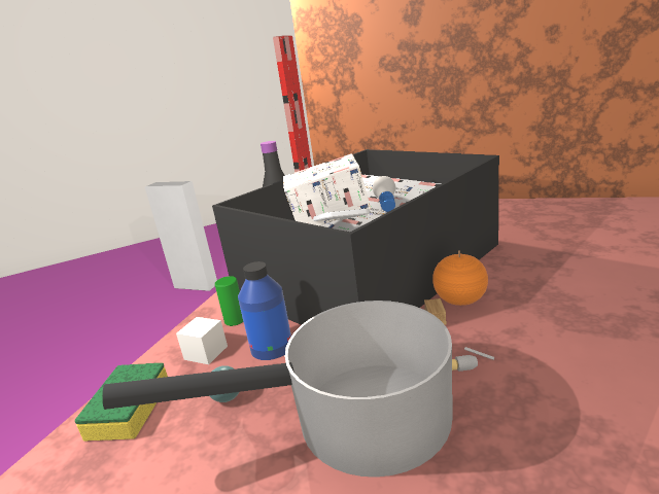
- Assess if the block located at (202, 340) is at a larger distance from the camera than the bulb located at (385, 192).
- No
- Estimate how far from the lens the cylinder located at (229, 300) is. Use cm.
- Roughly 71.2 centimetres
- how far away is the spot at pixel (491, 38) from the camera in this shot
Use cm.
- Roughly 98.4 centimetres
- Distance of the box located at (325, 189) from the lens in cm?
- Roughly 73.6 centimetres
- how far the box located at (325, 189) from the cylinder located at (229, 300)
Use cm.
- Roughly 22.8 centimetres
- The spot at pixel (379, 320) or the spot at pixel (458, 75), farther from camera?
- The spot at pixel (458, 75)
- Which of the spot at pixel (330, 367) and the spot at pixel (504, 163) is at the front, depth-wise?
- The spot at pixel (330, 367)
